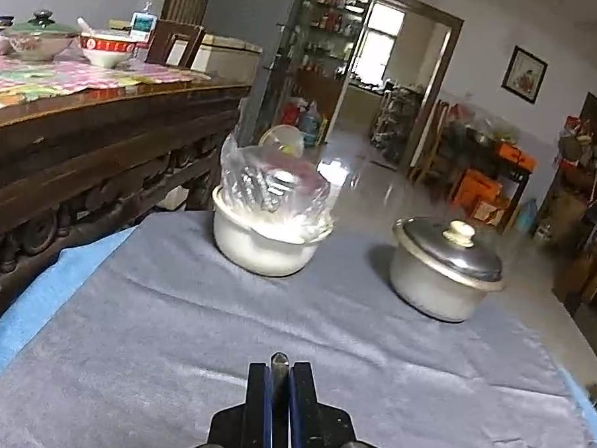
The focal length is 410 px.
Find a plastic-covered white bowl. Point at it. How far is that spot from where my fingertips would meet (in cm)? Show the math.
Where the fingertips would meet: at (272, 375), depth ≈ 13.1 cm
Plastic-covered white bowl: at (264, 256), depth ≈ 55.8 cm
Ahead = object depth − fingertip depth = 55.8 − 13.1 = 42.7 cm
Right of the fingertips ≈ -1.1 cm
Down from the fingertips ≈ -5.4 cm
Straight-line distance = √(ahead² + right² + down²) = √(42.7² + (-1.1)² + (-5.4)²) = 43.1 cm
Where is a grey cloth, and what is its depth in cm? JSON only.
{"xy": [120, 384], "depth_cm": 35.2}
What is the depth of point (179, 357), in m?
0.405
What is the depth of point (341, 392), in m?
0.429
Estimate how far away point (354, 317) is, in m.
0.564
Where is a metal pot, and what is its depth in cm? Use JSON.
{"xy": [440, 271], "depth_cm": 56.8}
